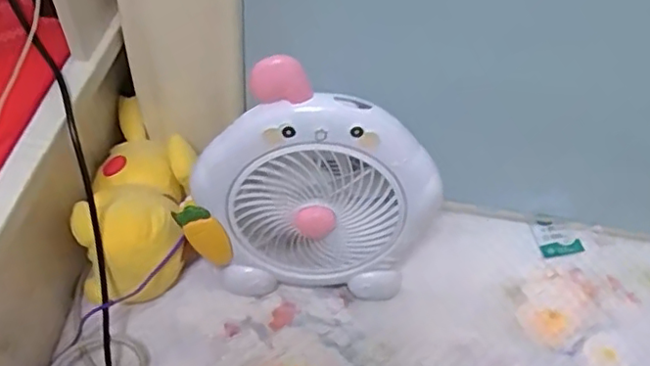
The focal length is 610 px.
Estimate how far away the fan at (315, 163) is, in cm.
66.0
